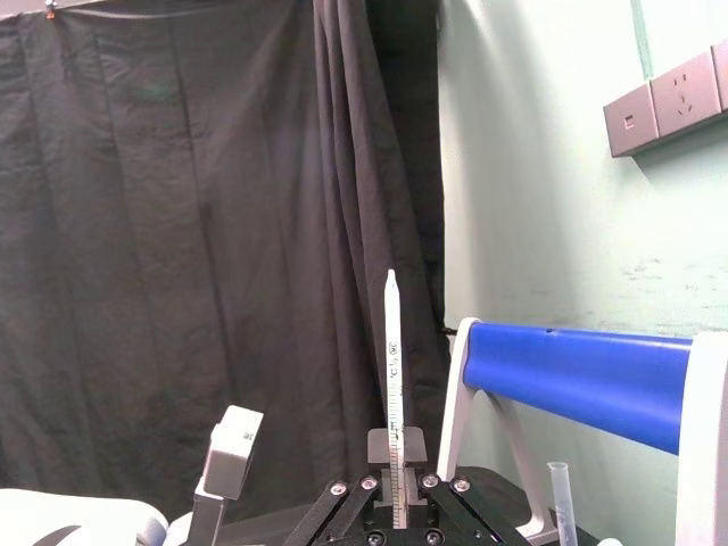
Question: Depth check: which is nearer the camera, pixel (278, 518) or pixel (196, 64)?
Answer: Pixel (278, 518)

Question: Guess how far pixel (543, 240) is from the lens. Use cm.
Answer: 95.8 cm

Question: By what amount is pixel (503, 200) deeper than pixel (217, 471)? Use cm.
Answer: 81.7 cm

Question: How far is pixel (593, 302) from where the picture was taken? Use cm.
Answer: 84.4 cm

